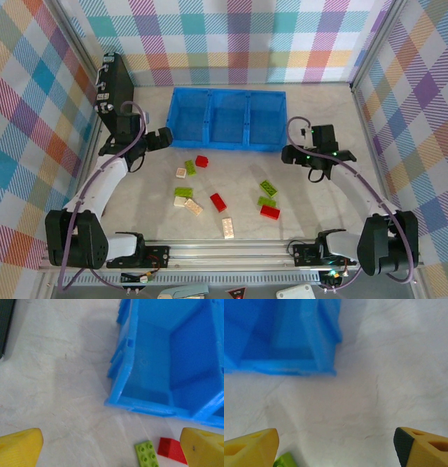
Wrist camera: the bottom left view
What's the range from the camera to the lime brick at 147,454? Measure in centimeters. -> Its depth is about 23.3 centimeters.
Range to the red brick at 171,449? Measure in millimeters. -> That's 225 millimeters.
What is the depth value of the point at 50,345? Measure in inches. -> That's 10.1 inches.
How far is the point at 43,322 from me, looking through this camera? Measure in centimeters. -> 26.7 centimeters from the camera.
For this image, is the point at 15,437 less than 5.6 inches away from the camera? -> yep
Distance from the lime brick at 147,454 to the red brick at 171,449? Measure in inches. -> ~1.6 inches
